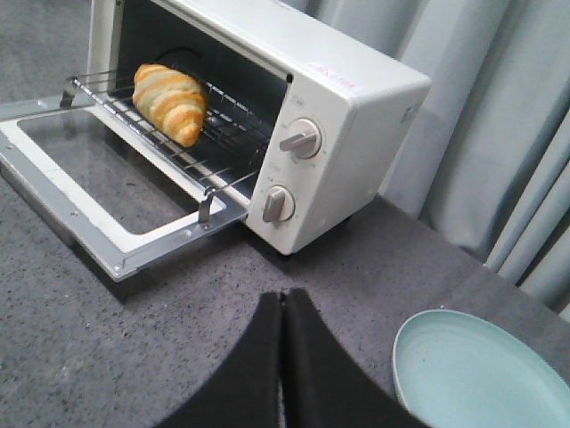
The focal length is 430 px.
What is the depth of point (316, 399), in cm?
6.7
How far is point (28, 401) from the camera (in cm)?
29.4
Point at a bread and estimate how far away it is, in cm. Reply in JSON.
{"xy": [169, 97], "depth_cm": 48.1}
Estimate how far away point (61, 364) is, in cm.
32.2
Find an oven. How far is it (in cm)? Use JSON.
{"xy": [312, 111], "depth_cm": 39.3}
